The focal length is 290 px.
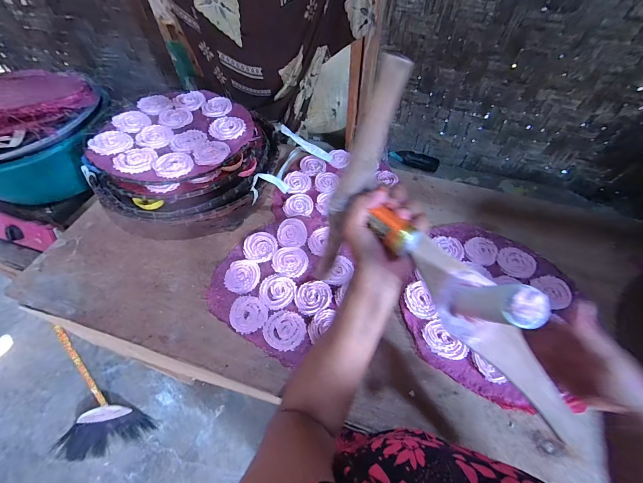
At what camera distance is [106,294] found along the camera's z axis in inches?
23.74

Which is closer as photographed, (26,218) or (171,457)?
(26,218)

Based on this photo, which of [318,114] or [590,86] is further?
[318,114]

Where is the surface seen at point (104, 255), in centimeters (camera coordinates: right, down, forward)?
(-49.4, 3.2, 65.7)

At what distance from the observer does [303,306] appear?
0.589 m

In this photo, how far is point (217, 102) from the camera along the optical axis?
29.15 inches

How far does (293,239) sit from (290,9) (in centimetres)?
50.1

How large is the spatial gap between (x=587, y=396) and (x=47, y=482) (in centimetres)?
180.9

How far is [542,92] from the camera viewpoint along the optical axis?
0.710 metres

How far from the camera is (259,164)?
70.0 centimetres

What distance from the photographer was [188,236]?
0.692 metres

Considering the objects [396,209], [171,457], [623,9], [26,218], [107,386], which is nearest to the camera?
[396,209]

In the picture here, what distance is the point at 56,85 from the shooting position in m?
0.848

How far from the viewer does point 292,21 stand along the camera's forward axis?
641 millimetres

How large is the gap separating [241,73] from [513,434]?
0.977 m

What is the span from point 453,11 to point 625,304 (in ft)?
2.326

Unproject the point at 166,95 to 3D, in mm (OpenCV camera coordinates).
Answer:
(-402, -379, 746)

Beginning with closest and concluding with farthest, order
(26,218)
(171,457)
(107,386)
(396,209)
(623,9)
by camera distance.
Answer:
(396,209), (623,9), (26,218), (171,457), (107,386)

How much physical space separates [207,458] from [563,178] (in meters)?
1.651

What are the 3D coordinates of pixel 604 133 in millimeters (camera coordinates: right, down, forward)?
(710, -270, 722)

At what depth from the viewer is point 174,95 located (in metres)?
0.743

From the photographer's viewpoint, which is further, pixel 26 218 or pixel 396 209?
pixel 26 218

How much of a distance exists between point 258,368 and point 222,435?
0.986 metres
